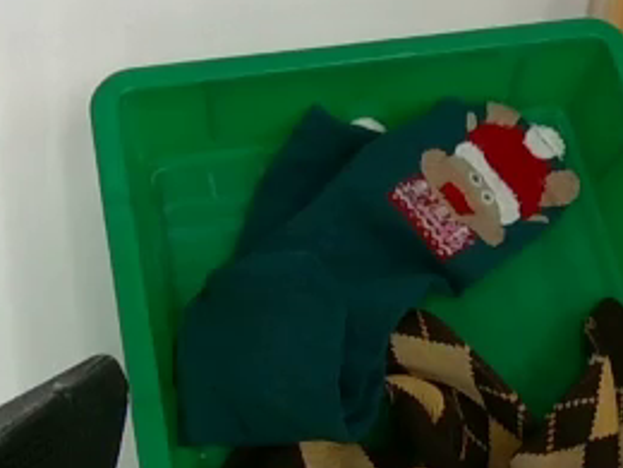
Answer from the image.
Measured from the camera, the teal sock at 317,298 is 36.4 cm away.
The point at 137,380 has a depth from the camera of 35.5 cm.
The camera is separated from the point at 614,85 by 42.9 cm.
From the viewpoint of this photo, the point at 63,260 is 43.7 cm away.
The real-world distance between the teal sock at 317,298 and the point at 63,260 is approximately 13.6 cm.
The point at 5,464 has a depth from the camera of 10.7 cm.
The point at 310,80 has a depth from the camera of 42.5 cm.
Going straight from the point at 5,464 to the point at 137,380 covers 25.1 cm.
